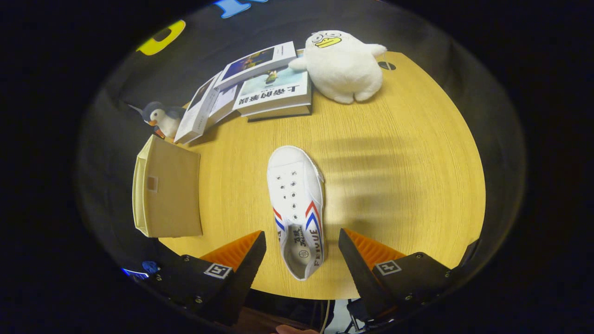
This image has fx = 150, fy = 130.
Q: Looking at the white shoe, how wide is it? Tell me briefly.
A: It's about 3.1in across.
Q: I want to know how far the table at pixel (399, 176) is from the white plush duck at pixel (343, 65). Tell me briefly.
A: Straight line: 9.6in.
